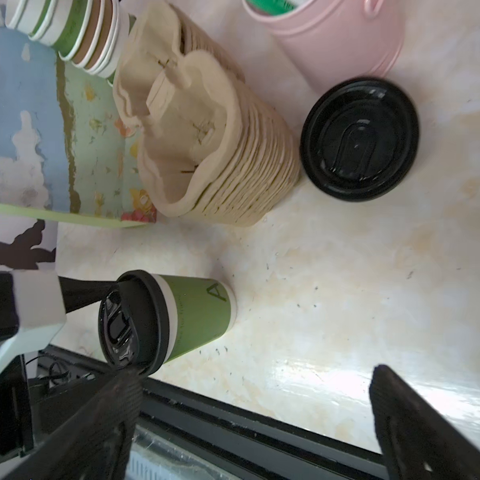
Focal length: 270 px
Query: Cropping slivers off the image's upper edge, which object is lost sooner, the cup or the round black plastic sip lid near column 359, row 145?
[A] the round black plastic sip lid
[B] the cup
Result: A
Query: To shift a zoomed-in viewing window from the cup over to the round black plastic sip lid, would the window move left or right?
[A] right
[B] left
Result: A
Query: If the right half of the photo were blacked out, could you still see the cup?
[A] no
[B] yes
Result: B
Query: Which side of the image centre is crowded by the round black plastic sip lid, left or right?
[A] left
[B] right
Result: B
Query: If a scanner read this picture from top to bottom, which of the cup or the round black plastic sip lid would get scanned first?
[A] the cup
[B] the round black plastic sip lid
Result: B
